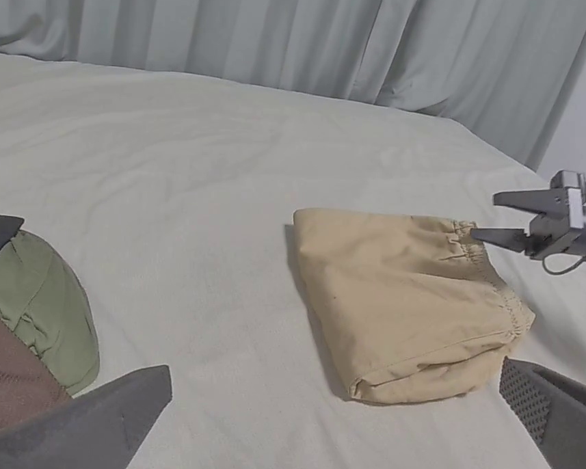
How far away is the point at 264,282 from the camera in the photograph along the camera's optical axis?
0.38 meters

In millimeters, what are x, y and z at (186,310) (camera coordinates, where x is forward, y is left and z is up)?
(327, 100, -72)

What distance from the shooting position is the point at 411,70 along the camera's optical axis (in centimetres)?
130.4

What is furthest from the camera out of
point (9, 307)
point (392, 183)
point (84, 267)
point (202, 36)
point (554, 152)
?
point (554, 152)

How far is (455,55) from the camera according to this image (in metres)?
1.29

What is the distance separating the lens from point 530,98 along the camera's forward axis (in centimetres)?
157.8

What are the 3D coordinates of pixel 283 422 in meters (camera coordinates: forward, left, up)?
(0.262, 0.009, -0.146)

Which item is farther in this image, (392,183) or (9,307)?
(392,183)

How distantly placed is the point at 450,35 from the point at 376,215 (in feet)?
3.98

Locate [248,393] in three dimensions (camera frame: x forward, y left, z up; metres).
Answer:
(0.277, 0.037, -0.128)

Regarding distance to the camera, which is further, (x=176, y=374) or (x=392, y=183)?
(x=392, y=183)

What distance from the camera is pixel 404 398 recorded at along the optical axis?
0.28m

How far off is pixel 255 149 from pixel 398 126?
0.66m

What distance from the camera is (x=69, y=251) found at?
1.117ft

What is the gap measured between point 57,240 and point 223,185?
24.5cm

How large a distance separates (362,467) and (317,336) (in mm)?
129

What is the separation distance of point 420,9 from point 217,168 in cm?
115.3

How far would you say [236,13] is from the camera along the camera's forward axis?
3.244 ft

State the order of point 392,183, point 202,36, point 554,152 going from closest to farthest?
point 392,183, point 202,36, point 554,152

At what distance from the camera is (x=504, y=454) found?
0.26 meters

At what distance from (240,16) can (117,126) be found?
65.4cm

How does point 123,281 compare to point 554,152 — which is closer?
point 123,281

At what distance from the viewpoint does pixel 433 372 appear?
0.976 ft
